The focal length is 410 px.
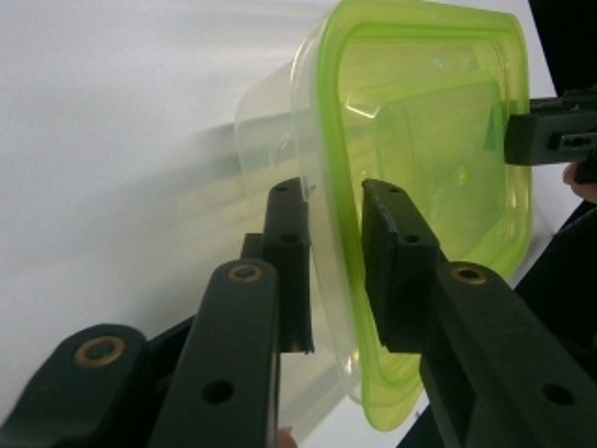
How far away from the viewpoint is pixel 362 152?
0.149m

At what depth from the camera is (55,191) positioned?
0.108 meters

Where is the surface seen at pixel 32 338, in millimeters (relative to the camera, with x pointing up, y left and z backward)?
(-28, 65, -100)

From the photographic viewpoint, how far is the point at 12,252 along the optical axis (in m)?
0.100

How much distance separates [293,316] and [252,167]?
0.077m

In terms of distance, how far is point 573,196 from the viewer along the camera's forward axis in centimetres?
42.2

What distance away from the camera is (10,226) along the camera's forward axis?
101 mm

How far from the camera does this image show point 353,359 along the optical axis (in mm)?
110

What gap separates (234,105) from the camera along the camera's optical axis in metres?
0.152

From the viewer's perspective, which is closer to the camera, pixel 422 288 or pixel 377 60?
pixel 422 288

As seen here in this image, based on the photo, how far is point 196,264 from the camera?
13.2cm

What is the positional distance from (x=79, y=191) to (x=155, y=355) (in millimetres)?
68

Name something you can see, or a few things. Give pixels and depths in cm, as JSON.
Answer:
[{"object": "green-lidded container", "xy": [433, 120], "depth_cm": 16.6}]

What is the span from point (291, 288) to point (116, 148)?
75 millimetres

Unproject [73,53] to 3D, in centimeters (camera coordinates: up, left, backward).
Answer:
(4.9, 6.5, -11.8)

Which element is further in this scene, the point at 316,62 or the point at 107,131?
the point at 107,131

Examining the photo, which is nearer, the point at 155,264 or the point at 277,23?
the point at 155,264

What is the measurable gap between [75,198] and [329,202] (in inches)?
2.73
